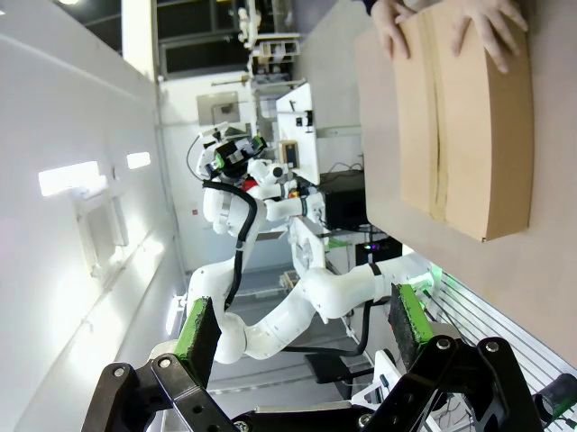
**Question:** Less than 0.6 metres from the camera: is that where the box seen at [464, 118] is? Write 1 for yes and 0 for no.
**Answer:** 1

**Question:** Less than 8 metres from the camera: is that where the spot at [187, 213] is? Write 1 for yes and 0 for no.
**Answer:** 1

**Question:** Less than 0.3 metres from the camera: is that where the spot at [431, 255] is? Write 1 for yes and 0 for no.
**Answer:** 0

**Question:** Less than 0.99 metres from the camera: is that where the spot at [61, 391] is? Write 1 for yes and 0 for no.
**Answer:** 0

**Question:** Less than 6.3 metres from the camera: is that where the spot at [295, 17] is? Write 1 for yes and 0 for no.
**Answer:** 1

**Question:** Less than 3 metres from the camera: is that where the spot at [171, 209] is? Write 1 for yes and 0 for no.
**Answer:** 0

